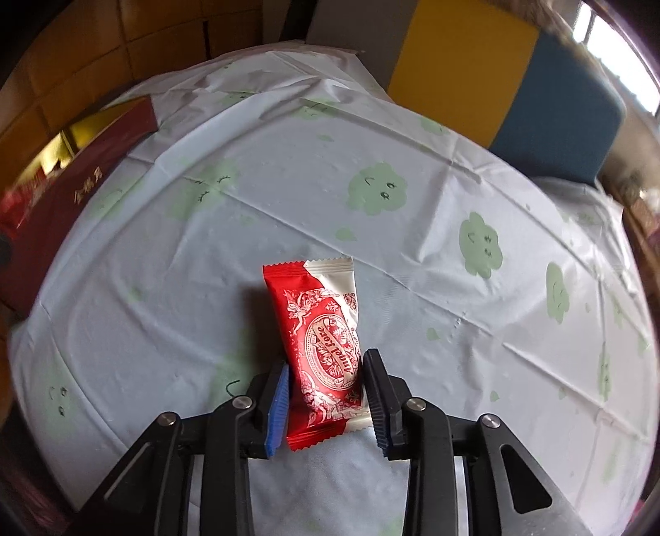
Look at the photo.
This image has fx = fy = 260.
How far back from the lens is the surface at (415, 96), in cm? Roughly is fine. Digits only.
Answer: 65
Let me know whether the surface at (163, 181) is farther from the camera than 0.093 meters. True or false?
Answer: True
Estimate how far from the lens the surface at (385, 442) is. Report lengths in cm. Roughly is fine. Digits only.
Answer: 6
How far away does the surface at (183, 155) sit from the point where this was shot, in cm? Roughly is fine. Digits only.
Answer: 20
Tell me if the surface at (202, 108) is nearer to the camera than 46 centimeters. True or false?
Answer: True
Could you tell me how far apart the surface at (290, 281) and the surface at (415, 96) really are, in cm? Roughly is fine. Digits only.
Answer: 83
